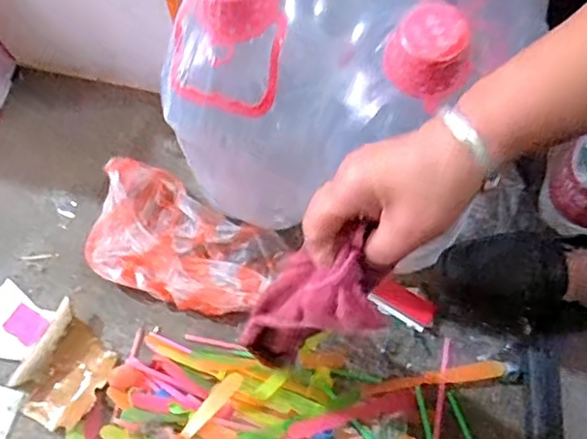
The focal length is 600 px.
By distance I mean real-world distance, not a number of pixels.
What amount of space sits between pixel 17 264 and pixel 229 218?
26.5 cm

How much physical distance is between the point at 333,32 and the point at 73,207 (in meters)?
0.418

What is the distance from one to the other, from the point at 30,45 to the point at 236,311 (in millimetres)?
427

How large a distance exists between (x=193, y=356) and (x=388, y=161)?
0.414m

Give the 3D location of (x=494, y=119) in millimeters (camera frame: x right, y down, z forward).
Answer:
(105, -52, 313)

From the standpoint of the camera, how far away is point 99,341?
692 mm

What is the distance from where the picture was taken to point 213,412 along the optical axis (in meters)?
0.600

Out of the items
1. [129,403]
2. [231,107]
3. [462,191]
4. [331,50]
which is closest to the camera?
[462,191]

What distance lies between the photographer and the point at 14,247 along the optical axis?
2.414 feet

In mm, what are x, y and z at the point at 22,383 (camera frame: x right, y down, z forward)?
(-299, 181, 662)

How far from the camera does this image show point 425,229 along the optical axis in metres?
0.321

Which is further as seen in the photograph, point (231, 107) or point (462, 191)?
point (231, 107)

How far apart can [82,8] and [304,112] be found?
11.67 inches

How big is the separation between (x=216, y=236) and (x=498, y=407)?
360 millimetres

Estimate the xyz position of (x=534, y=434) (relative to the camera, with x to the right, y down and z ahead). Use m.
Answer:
(0.251, 0.225, 0.625)

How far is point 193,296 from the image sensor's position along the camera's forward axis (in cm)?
66.4

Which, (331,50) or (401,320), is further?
(401,320)

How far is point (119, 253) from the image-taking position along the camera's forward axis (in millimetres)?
681

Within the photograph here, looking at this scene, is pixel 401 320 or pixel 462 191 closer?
pixel 462 191

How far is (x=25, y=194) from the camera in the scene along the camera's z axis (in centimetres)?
75.9

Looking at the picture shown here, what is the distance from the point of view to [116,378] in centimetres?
63.3

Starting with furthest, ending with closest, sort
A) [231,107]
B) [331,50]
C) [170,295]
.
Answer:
[170,295]
[331,50]
[231,107]

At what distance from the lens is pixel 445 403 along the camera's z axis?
636 mm
